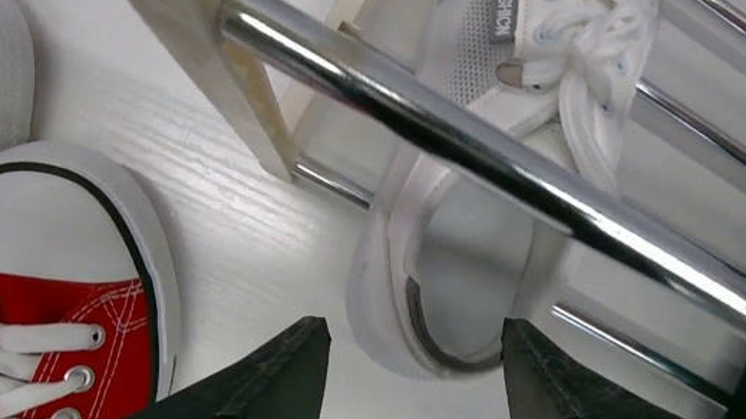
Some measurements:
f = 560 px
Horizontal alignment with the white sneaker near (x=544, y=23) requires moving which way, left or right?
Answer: Right
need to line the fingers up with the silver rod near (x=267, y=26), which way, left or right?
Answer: Left
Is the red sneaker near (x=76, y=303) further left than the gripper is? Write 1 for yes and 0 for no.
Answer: 1
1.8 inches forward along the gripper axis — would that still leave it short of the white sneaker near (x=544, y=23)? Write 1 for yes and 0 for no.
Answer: 1
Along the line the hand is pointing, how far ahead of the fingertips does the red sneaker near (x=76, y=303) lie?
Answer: Approx. 41 millimetres
